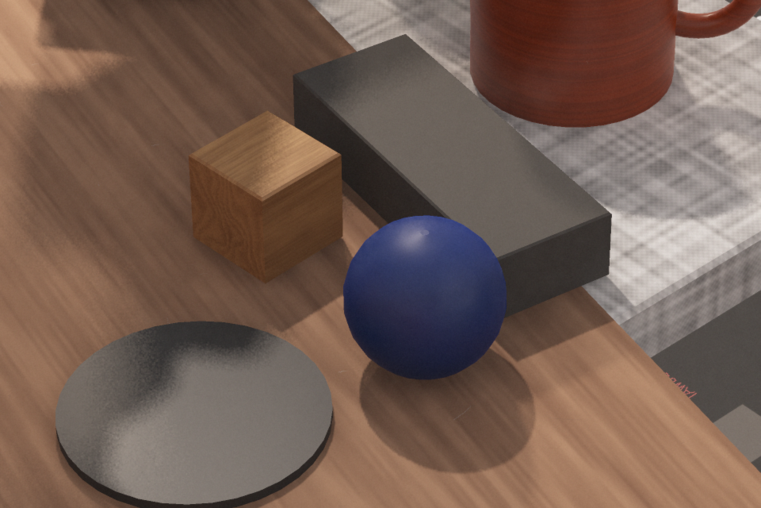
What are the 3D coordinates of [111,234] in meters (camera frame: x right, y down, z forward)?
(-0.100, -0.007, 1.109)

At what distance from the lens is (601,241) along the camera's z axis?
1.074m

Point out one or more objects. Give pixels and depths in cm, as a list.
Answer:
- cube (266, 196): 106.2 cm
- block (453, 166): 109.1 cm

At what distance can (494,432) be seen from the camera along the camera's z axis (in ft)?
3.346

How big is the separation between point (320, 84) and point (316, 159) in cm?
6.3

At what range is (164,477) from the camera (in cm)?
99.8

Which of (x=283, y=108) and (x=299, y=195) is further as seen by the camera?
(x=283, y=108)

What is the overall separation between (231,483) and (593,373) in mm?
138

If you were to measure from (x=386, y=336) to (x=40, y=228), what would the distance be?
0.168m

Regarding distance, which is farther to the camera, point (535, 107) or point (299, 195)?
point (535, 107)

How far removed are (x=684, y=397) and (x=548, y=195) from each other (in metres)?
0.094

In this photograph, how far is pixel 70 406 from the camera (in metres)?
1.027

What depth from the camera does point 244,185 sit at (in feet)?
3.498

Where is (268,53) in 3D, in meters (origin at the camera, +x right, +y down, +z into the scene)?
(-0.045, -0.081, 1.201)

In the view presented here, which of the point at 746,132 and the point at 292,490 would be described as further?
the point at 746,132

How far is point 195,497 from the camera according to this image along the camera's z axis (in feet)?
3.248

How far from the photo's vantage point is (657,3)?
1.141 metres

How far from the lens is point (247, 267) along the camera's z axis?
1.087m
